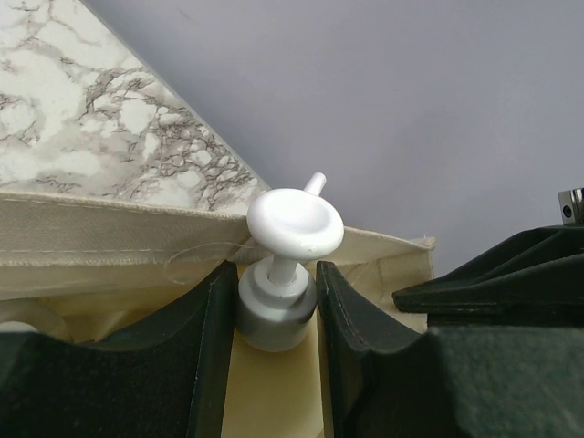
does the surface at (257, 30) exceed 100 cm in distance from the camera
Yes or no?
no
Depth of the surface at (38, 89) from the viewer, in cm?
39.1 cm
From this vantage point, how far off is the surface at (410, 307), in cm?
16.7 cm
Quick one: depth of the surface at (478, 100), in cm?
39.5 cm
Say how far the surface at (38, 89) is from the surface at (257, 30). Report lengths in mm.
260 mm
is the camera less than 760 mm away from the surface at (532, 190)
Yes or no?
yes
